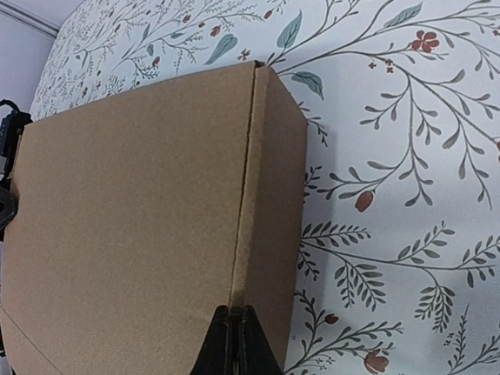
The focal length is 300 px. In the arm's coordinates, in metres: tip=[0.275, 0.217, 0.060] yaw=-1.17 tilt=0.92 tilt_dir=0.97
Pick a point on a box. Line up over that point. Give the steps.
Box: at (159, 191)
Spot straight below the gripper: (267, 306)
Offset right in the image ≈ -0.038 m
Offset up in the image ≈ 0.050 m
Image right, in the arm's axes = (cos(yaw), sin(yaw)) = (cos(-1.17), sin(-1.17)) = (0.390, -0.921)
Image up, in the arm's axes = (-sin(yaw), cos(yaw)) = (0.921, 0.390)
Move = offset right * image right + offset up * image up = -0.038 * (0.390, -0.921) + 0.050 * (0.921, 0.390) = (0.031, 0.054) m
New position = tip + move = (0.275, 0.217) + (0.031, 0.054) = (0.306, 0.271) m
Distance to move = sqrt(0.031^2 + 0.054^2) = 0.062 m
Lined up before moving (within 0.02 m)? 0.062 >= 0.02, so no
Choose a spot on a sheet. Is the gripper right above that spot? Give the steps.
Sheet: at (388, 48)
Spot straight below the gripper: (267, 306)
Offset right in the image ≈ 0.065 m
Offset up in the image ≈ 0.126 m
Image right, in the arm's axes = (cos(yaw), sin(yaw)) = (cos(-1.17), sin(-1.17)) = (0.390, -0.921)
Image up, in the arm's axes = (-sin(yaw), cos(yaw)) = (0.921, 0.390)
Move = offset right * image right + offset up * image up = 0.065 * (0.390, -0.921) + 0.126 * (0.921, 0.390) = (0.141, -0.011) m
New position = tip + move = (0.275, 0.217) + (0.141, -0.011) = (0.416, 0.206) m
Distance to move = sqrt(0.141^2 + (-0.011)^2) = 0.141 m
Lined up (within 0.02 m)? 0.141 >= 0.02, so no
